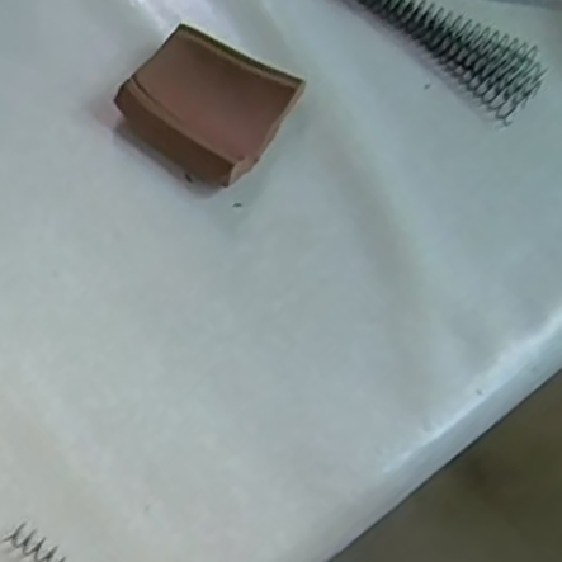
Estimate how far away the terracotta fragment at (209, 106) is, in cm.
47.9
